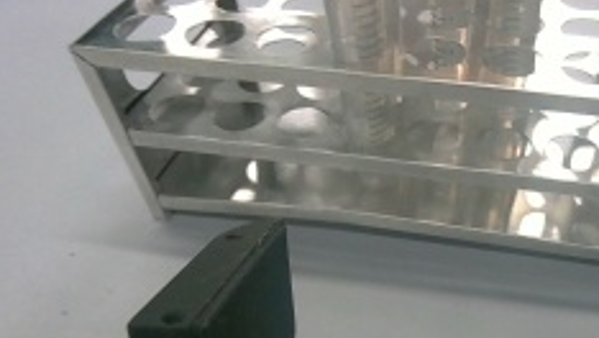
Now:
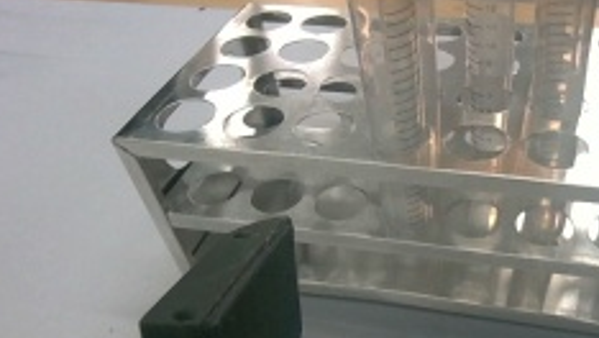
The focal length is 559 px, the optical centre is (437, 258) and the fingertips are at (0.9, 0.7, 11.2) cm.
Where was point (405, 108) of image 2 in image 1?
[366, 24]
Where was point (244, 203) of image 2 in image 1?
[207, 122]
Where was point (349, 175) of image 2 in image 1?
[312, 86]
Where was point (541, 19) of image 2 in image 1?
out of view
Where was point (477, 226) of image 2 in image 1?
[441, 139]
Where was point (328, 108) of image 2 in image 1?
[291, 23]
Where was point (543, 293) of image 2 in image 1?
[508, 210]
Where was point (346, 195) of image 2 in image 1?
[309, 116]
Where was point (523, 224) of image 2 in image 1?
[487, 134]
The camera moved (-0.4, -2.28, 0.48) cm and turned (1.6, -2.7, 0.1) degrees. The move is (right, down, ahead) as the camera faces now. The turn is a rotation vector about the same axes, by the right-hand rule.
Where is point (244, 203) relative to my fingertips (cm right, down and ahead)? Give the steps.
Match in image 1: (207, 122)
Lens distortion: small
Without the rotation = (207, 122) rotated by (-1.6, 2.7, -0.1) degrees = (238, 141)
Parallax in y = 141 − 203 = -62 px
Pixels from centre = 141 − 258 = -117 px
Depth = (focal length × move down − pixels from centre × move ahead) ÷ parallax = (559 × (-2.28) − (-117) × 0.48) ÷ (-62) = (-1274.52 − (-56.16)) ÷ (-62) = -1218.36 ÷ (-62) = 19.7 cm
Right of the camera = (x − centre x) × depth ÷ focal length = (244 − 437) × 19.7 ÷ 559 = -6.8 cm
Down from the camera = (y − centre y) × depth ÷ focal length = (203 − 258) × 19.7 ÷ 559 = -1.9 cm
Offset = (right, down, depth) − fingertips = (-6.8, -1.9, 19.7) − (0.9, 0.7, 11.2) = (-7.7, -2.6, 8.5) cm
Between the fingers? no
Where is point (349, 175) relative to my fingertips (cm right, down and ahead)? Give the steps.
Match in image 1: (312, 86)
Lens distortion: small
Without the rotation = (312, 86) rotated by (-1.6, 2.7, -0.1) degrees = (340, 105)
Parallax in y = 105 − 175 = -70 px
Pixels from centre = 105 − 258 = -153 px
Depth = (focal length × move down − pixels from centre × move ahead) ÷ parallax = (559 × (-2.28) − (-153) × 0.48) ÷ (-70) = (-1274.52 − (-73.44)) ÷ (-70) = -1201.08 ÷ (-70) = 17.2 cm
Right of the camera = (x − centre x) × depth ÷ focal length = (349 − 437) × 17.2 ÷ 559 = -2.7 cm
Down from the camera = (y − centre y) × depth ÷ focal length = (175 − 258) × 17.2 ÷ 559 = -2.6 cm
Offset = (right, down, depth) − fingertips = (-2.7, -2.6, 17.2) − (0.9, 0.7, 11.2) = (-3.6, -3.3, 6.0) cm
Between the fingers? no
